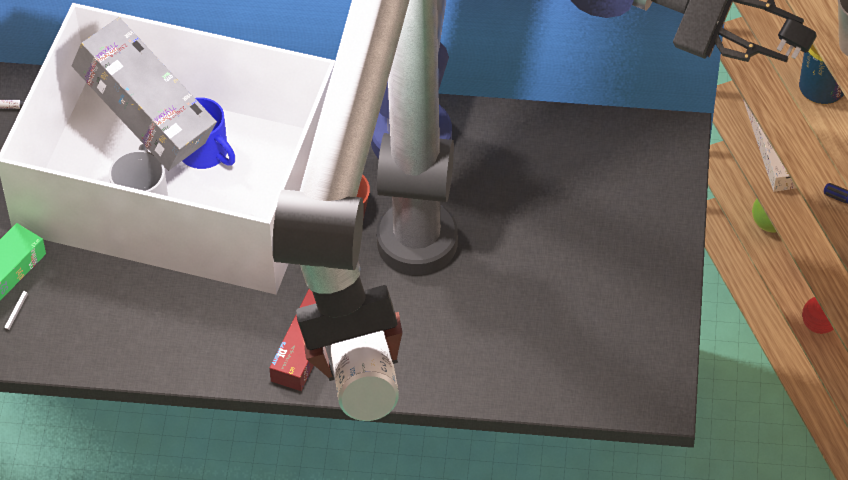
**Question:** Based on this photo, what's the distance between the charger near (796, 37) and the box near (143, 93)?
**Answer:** 0.91 m.

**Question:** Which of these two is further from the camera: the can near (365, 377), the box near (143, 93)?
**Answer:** The box.

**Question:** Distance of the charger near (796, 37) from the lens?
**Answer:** 3.65 m.

